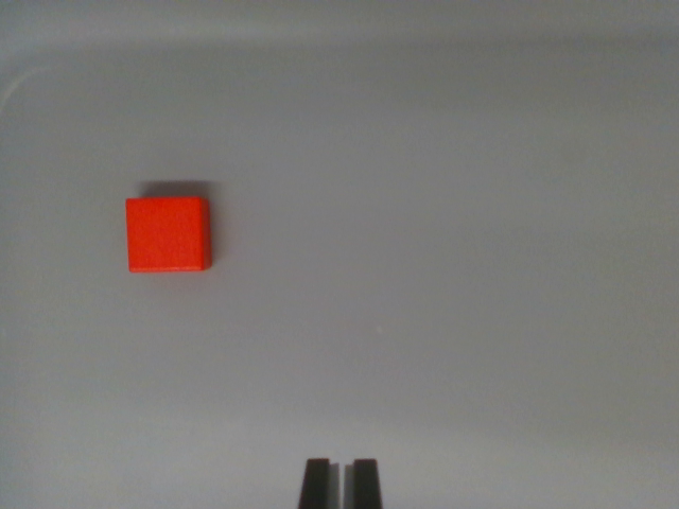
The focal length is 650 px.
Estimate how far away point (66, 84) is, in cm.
40.6
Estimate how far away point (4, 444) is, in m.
0.416
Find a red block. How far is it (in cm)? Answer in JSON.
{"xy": [169, 234], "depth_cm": 38.5}
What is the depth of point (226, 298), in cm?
40.8
